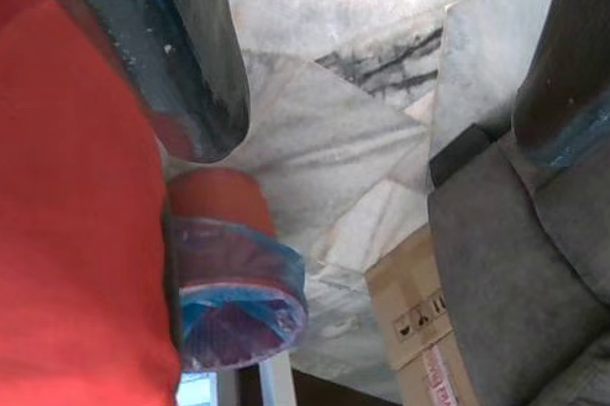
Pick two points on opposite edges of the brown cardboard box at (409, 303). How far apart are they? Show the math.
Real span ~ 23.4 cm
Edge pixels: (396, 248), (420, 351)
Apparent span = sqrt((420 - 396)**2 + (351 - 248)**2) = 106 px
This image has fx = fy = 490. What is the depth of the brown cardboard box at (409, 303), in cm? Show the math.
Depth = focal length * real span / apparent span = 490 * 23.4 / 106 = 108.2 cm
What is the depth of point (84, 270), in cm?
28.7
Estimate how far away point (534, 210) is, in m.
0.741
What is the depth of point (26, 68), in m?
0.320
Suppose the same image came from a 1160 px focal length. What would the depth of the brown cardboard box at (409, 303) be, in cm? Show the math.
Depth = focal length * real span / apparent span = 1160 * 23.4 / 106 = 256.1 cm
